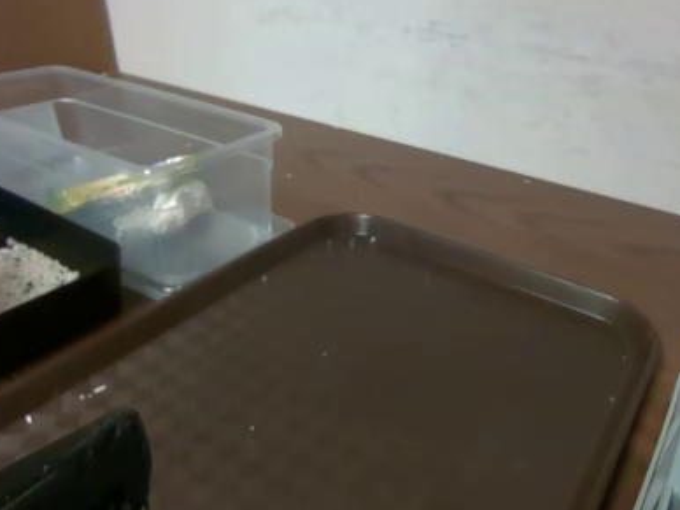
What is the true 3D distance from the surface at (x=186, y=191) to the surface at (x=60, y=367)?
13.3cm
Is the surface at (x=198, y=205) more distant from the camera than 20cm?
yes
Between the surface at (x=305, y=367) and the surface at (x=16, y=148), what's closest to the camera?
the surface at (x=305, y=367)
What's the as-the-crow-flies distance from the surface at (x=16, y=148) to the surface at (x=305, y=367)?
28.9cm
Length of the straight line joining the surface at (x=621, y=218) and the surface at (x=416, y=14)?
32.2cm
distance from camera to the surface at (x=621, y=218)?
53.2cm
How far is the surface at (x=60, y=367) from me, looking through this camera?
35.9cm
